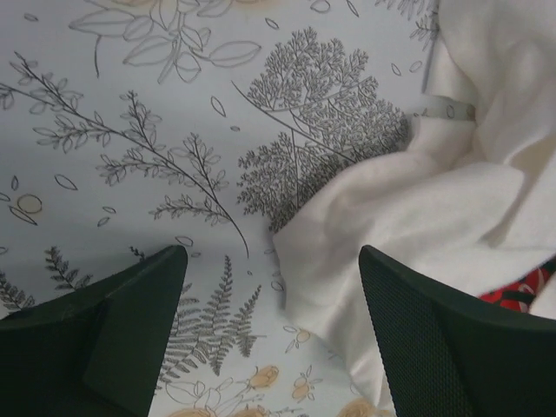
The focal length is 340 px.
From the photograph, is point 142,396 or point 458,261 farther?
point 458,261

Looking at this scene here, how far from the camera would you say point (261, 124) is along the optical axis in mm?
144

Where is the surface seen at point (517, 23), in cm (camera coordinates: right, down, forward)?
(10.7, -8.2, 14.7)

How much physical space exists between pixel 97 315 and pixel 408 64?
0.540 feet

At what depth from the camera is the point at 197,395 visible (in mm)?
192

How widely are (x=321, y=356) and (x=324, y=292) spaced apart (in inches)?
3.14

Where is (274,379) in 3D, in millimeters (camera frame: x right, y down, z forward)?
(2, 106, 214)

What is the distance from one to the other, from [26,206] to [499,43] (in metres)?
0.209

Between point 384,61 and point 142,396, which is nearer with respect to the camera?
point 142,396

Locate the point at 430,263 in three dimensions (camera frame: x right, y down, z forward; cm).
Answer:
(7.7, 2.5, 16.5)

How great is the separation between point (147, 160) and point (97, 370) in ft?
0.251

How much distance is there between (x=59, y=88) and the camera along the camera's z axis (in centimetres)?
11.0

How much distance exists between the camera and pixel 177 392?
18.5 cm

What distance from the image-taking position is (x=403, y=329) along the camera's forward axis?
100mm

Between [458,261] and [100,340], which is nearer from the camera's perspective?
[100,340]

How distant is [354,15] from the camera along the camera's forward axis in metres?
0.141

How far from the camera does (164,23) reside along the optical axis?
0.376 feet

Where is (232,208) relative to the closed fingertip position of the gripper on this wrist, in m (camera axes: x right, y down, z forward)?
(-0.016, -0.019, 0.005)

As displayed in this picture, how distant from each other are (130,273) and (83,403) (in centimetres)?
3.8

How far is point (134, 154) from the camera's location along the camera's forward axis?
12.7 cm

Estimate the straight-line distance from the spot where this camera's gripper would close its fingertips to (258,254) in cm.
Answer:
2.1

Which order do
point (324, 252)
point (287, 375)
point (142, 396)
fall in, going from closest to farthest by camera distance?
1. point (142, 396)
2. point (324, 252)
3. point (287, 375)

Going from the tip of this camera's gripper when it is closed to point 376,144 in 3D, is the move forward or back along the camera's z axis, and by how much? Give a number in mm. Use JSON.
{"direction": "forward", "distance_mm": 24}

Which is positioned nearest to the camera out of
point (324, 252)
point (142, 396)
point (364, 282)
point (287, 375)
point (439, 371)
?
point (439, 371)

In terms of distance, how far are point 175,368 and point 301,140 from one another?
13.3 centimetres

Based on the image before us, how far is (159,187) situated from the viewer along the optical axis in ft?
0.448

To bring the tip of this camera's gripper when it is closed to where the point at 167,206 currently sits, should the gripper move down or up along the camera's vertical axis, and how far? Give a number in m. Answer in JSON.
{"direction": "up", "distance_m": 0.020}
